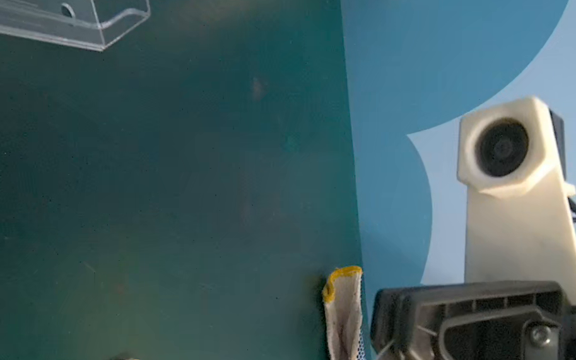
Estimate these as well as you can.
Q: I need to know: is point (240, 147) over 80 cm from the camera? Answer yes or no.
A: No.
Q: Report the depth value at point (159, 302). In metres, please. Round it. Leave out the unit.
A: 0.22
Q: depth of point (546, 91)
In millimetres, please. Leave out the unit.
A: 605
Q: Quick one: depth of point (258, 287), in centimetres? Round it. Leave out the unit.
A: 32
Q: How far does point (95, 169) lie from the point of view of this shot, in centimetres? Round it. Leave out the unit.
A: 20
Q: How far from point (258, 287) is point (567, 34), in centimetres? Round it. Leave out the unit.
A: 55
